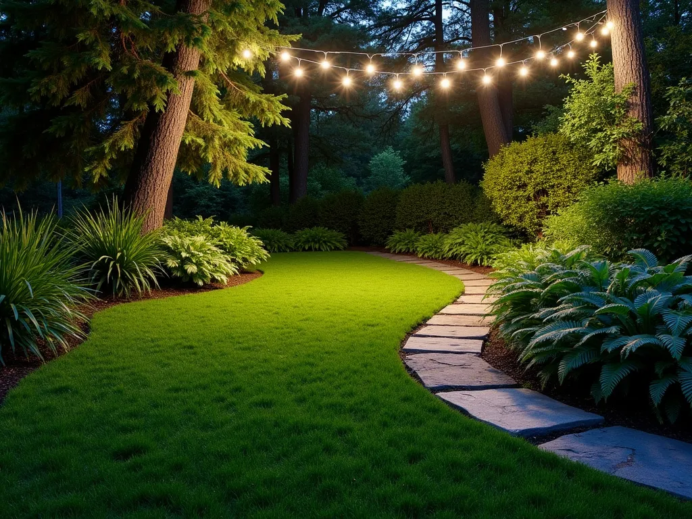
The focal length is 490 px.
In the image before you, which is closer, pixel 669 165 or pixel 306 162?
pixel 669 165

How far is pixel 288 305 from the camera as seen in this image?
5.80 meters

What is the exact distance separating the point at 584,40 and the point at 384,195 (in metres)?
6.27

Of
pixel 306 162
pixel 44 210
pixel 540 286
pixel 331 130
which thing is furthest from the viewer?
pixel 44 210

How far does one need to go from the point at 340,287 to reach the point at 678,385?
4.75m

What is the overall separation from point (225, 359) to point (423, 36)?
568 inches

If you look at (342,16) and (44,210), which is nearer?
(342,16)

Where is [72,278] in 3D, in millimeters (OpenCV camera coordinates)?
(-2852, 201, 5105)

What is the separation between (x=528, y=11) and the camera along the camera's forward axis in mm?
14508

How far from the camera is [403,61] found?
15.1m

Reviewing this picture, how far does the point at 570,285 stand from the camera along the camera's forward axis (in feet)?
11.7

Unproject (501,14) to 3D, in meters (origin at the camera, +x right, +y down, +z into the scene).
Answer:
(4.68, -7.36, 14.70)

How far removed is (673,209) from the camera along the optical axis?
513cm

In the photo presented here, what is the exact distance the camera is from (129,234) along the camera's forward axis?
6.16m

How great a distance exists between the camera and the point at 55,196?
3244 centimetres

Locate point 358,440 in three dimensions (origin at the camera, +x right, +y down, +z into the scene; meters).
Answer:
(0.06, 0.88, 2.38)

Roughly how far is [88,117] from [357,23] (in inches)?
485

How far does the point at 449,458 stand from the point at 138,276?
5138 millimetres

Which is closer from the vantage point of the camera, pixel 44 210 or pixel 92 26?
pixel 92 26

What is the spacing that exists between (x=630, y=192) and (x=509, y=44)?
1008 cm

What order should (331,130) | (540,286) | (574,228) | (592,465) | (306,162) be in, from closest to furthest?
(592,465)
(540,286)
(574,228)
(306,162)
(331,130)

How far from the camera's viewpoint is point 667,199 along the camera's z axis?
202 inches

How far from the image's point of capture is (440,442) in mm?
2363
